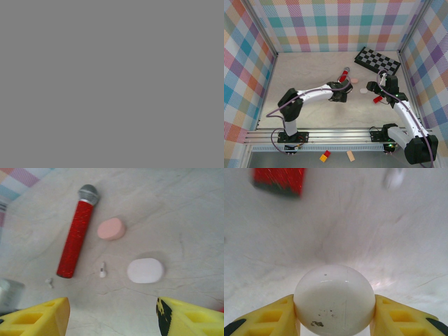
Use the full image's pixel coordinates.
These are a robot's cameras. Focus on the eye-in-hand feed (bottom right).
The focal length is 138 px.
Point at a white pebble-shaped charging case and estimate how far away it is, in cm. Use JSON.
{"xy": [334, 299], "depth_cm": 7.3}
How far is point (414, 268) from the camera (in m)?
0.155
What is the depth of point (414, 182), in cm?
14.0
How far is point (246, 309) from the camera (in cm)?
14.7
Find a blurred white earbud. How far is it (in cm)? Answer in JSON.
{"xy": [394, 176], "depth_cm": 13.8}
